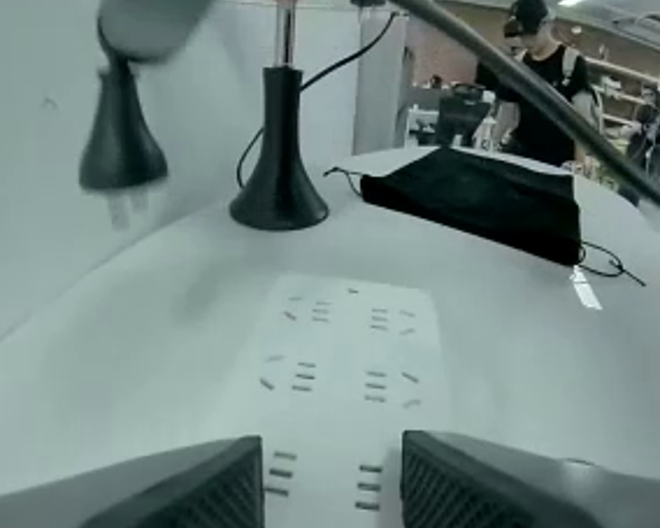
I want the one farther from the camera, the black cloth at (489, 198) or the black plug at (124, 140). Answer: the black cloth
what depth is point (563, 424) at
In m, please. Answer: 0.152 meters
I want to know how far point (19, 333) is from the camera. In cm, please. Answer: 17.4 centimeters
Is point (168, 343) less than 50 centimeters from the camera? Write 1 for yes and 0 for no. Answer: 1
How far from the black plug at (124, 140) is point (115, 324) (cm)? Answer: 14.5 centimeters
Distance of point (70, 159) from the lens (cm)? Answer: 20.0 centimeters
